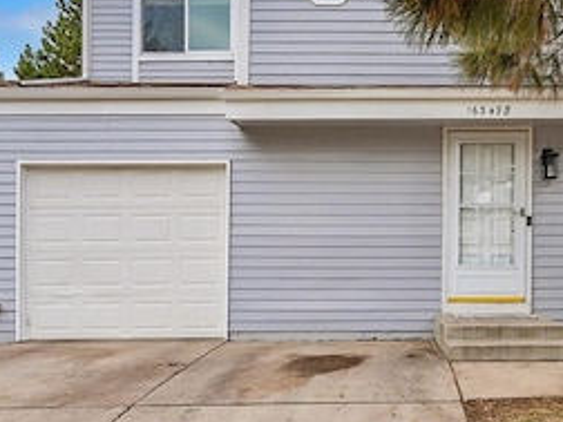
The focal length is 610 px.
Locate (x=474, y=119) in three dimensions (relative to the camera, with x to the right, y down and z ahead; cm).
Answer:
(200, -95, 600)

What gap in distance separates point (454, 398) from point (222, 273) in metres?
3.27

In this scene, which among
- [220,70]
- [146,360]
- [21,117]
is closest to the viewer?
[146,360]

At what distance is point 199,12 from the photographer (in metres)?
10.1

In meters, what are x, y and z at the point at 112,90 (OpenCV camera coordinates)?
(-1.77, -1.34, 7.05)

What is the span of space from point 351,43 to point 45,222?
3921 mm

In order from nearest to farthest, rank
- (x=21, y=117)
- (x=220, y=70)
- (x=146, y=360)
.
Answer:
(x=146, y=360) → (x=21, y=117) → (x=220, y=70)

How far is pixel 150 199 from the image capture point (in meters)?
7.16

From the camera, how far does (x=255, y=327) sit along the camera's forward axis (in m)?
6.95

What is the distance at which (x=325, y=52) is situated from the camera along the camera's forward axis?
6861mm

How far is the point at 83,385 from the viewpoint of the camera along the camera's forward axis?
5.44 meters

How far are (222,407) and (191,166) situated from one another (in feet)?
10.4

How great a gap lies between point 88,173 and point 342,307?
3205 millimetres

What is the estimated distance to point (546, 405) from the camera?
4.07 m

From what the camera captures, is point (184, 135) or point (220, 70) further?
point (220, 70)

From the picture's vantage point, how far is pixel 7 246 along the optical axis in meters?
7.34

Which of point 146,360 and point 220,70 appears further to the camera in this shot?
point 220,70

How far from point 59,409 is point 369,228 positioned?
3398 millimetres

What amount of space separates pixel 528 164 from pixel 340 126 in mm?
2103

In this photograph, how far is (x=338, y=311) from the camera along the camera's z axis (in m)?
6.80

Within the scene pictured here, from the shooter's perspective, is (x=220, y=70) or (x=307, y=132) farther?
(x=220, y=70)

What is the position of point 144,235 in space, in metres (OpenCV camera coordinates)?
(-1.44, 0.25, 7.16)

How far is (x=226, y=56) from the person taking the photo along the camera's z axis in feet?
32.5
